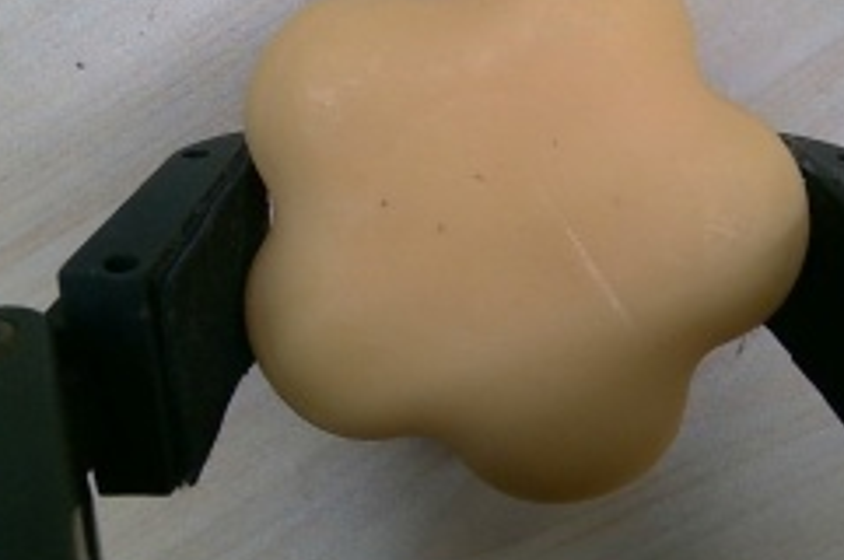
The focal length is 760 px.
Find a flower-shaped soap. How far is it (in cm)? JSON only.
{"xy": [541, 229], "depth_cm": 7.8}
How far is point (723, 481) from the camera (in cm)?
12.9
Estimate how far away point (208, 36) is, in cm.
12.7
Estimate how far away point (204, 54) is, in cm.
12.7
